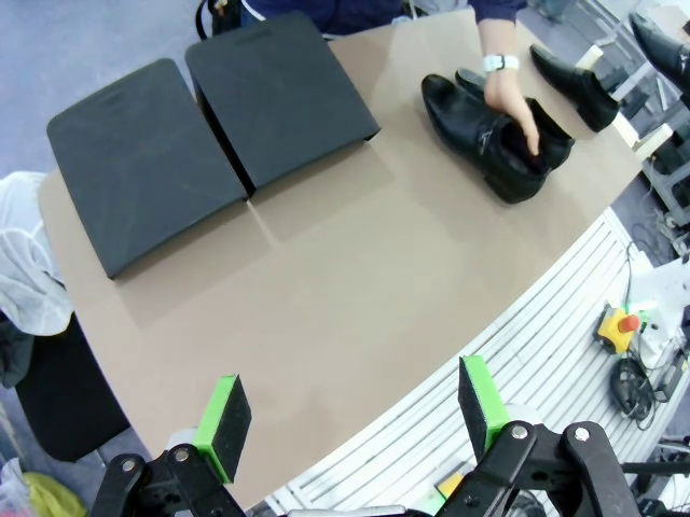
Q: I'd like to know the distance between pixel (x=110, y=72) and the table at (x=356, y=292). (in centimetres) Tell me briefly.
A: My estimate is 194.1 cm.
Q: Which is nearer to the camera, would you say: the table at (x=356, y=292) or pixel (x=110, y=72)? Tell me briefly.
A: I'd say the table at (x=356, y=292).
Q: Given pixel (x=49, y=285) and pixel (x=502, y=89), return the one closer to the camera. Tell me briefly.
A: It's pixel (x=502, y=89).
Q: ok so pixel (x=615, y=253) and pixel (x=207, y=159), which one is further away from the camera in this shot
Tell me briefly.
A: Pixel (x=615, y=253) sits farther back.
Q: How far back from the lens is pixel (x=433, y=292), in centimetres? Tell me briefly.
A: I'd say 57.1 cm.
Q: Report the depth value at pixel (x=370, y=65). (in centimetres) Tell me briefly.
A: About 68.8 cm.
